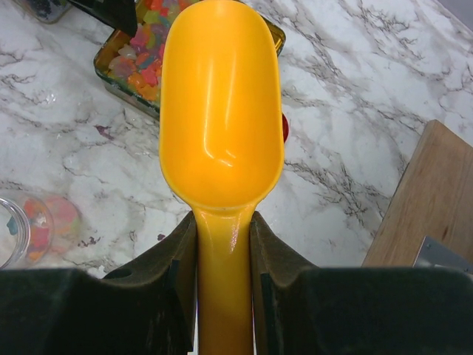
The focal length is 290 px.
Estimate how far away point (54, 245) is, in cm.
32.1
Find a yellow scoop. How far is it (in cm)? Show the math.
Location: (222, 149)
Opposite edges: (165, 177), (278, 177)
Size in the image = 278 − 165 = 113 px
Actual size ≈ 4.9 cm
Distance from the camera = focal length × actual size ÷ size in the image = 290 × 4.9 ÷ 113 = 12.6 cm
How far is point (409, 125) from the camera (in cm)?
45.5
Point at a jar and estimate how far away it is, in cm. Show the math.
Location: (35, 220)
Opposite edges: (40, 195), (40, 259)
Size in the image = 259 − 195 = 64 px
Actual size ≈ 7.2 cm
Distance from the camera = focal length × actual size ÷ size in the image = 290 × 7.2 ÷ 64 = 32.6 cm
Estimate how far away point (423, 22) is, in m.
0.483
